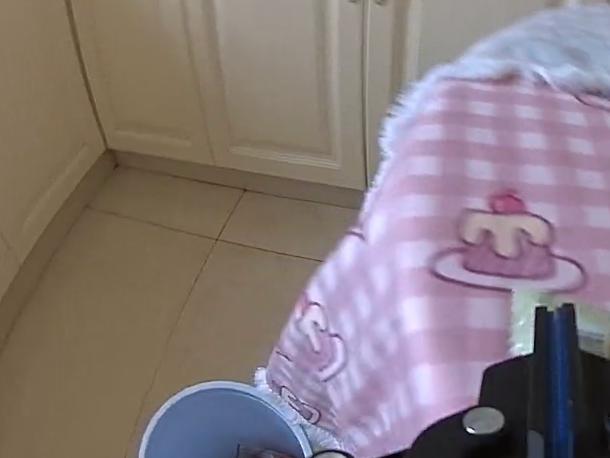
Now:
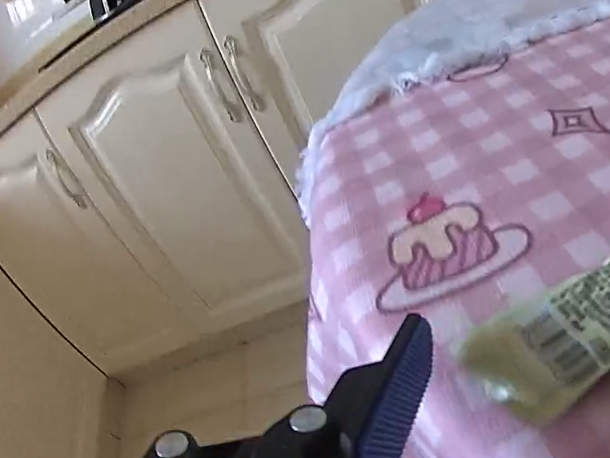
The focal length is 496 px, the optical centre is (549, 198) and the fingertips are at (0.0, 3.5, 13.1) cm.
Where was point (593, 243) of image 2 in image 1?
out of view
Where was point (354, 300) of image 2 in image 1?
[409, 249]
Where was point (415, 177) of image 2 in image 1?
[509, 169]
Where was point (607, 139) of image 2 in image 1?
out of view
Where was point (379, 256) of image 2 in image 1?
[449, 222]
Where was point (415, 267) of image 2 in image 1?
[477, 251]
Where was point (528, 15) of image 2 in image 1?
out of view
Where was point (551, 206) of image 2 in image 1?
out of view
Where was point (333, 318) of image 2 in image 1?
[380, 250]
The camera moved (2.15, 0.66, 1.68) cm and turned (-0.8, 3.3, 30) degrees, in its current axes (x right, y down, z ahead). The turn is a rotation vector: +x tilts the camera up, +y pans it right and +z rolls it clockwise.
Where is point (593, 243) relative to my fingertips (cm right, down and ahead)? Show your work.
Match in image 1: out of view, so can't triangulate
Depth by eye ~ 15.7 cm
Right of the camera = (x - centre x) * depth / focal length = (593 - 549) * 15.7 / 496 = 1.4 cm
Down from the camera = (y - centre y) * depth / focal length = (243 - 198) * 15.7 / 496 = 1.4 cm
From the fingertips = (right, down, depth) - fingertips = (1.4, 1.4, 15.7) - (0.0, 3.5, 13.1) = (1.4, -2.1, 2.6) cm
Between the fingers? no
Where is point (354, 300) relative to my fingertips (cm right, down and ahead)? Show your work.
Match in image 1: (409, 249)
Lens distortion: too large to triangulate
Depth by eye ~ 15.7 cm
Right of the camera ~ -6.6 cm
Down from the camera ~ 3.5 cm
From the fingertips = (right, down, depth) - fingertips = (-6.6, 3.5, 15.7) - (0.0, 3.5, 13.1) = (-6.6, 0.0, 2.6) cm
Between the fingers? no
